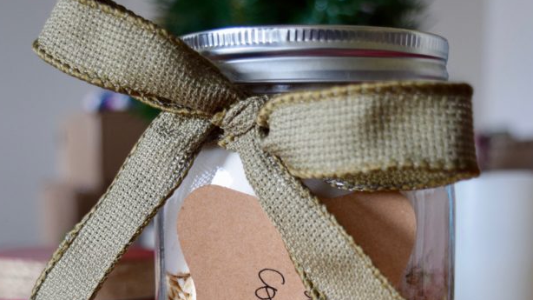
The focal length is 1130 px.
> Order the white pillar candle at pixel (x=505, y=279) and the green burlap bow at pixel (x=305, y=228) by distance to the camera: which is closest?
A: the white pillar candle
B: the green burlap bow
B
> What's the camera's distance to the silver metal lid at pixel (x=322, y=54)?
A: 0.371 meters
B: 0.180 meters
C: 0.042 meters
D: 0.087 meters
A
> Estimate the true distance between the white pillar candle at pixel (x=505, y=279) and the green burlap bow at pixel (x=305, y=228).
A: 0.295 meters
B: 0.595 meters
A
